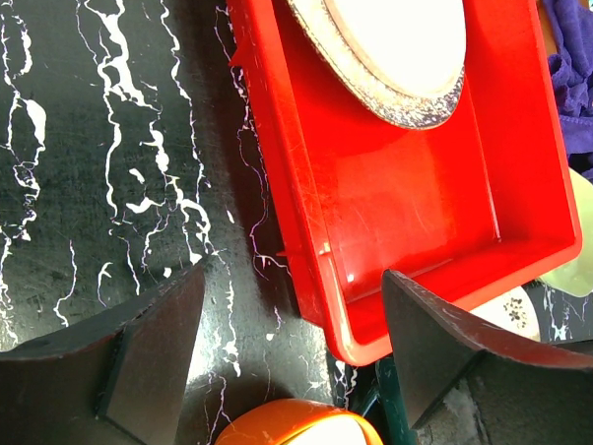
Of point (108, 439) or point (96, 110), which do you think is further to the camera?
point (96, 110)

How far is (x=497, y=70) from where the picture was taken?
383mm

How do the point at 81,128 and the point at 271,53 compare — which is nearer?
the point at 271,53

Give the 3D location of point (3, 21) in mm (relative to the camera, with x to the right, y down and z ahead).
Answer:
(-174, -119, 229)

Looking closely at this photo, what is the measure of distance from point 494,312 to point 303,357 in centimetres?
23.3

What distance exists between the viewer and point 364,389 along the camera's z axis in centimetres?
32.6

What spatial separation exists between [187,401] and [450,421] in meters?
0.222

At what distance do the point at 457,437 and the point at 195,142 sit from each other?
24.7cm

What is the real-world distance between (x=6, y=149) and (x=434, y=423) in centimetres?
26.0

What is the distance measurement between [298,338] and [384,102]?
0.198 m

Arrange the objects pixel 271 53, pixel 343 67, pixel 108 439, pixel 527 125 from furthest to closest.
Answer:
pixel 527 125 → pixel 343 67 → pixel 271 53 → pixel 108 439

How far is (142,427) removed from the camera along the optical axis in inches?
3.57

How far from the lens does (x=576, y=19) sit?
16.13 inches

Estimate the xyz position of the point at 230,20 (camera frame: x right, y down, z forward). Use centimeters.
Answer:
(-5.1, -15.6, 29.6)

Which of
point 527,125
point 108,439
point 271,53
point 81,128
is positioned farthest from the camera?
point 527,125

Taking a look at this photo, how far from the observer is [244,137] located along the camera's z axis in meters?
0.295

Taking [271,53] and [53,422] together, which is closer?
[53,422]

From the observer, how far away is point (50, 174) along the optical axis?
0.234 metres

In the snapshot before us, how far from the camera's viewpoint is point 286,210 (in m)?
0.270

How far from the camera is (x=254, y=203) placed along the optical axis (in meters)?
0.294

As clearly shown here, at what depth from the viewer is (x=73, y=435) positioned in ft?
0.218

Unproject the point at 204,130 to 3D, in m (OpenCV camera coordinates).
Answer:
(-0.067, -0.067, 0.281)

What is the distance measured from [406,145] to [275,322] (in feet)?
0.678
